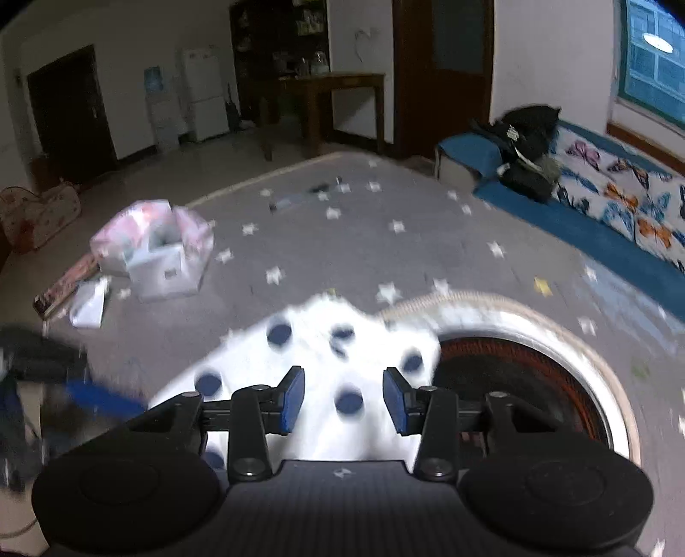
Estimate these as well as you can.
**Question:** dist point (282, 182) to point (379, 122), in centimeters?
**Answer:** Approx. 241.8cm

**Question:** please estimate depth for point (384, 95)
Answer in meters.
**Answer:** Approx. 2.349m

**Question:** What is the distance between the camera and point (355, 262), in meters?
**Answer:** Approx. 0.375m

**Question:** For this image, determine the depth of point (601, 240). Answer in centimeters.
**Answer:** Approx. 99.9cm

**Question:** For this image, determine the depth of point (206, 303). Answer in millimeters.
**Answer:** Approx. 335mm

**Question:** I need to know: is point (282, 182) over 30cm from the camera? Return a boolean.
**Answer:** True

